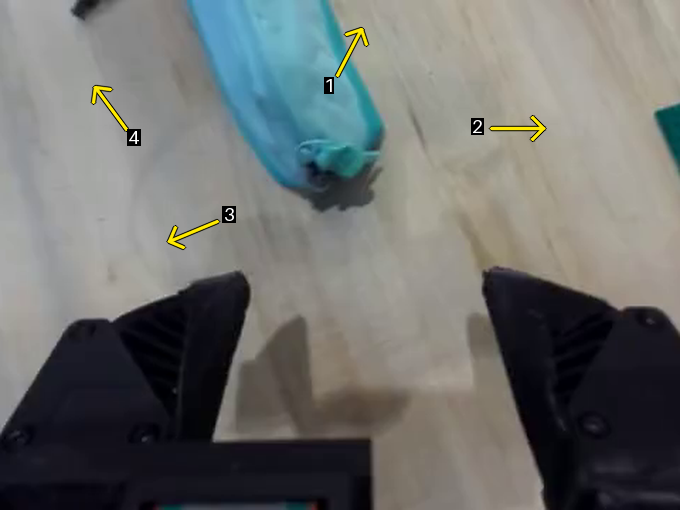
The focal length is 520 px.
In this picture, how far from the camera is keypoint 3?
About 326 mm.
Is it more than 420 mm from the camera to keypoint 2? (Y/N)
N
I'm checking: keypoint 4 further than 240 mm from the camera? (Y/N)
Y
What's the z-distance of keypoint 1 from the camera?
Looks like 346 mm.
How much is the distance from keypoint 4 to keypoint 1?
Estimated: 180 mm.
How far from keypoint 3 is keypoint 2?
I get 248 mm.
